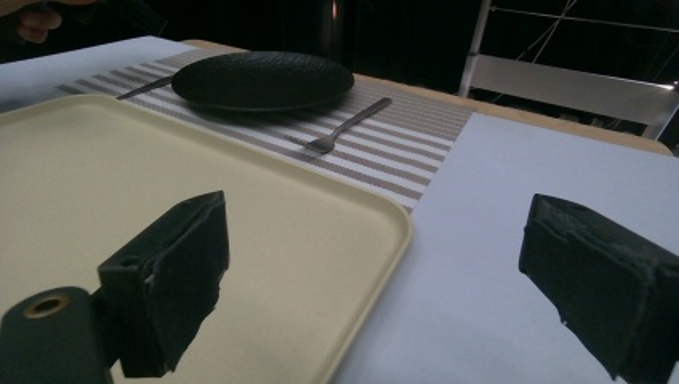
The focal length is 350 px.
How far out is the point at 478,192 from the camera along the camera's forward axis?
277 millimetres

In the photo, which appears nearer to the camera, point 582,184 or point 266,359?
point 266,359

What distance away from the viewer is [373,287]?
19.0 centimetres

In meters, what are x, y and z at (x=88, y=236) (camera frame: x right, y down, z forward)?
(-0.156, 0.028, 0.215)

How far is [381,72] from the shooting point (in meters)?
1.981

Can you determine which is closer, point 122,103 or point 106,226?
point 106,226

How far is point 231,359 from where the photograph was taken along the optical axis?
158 millimetres

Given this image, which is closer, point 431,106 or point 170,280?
point 170,280

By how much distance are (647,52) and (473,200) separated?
184.2 centimetres

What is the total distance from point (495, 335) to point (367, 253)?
0.081 metres

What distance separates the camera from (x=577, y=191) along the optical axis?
0.939ft

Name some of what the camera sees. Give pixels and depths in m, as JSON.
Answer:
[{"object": "fork", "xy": [345, 127], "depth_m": 0.354}, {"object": "cream tray", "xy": [385, 216], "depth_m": 0.240}]

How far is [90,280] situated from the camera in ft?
0.619

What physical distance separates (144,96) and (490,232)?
0.392 meters

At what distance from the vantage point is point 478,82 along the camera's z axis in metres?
1.640

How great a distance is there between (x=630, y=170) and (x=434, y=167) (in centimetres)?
18.5

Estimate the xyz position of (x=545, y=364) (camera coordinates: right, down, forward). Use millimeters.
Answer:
(98, 82, 165)

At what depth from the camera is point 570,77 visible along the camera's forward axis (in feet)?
4.669
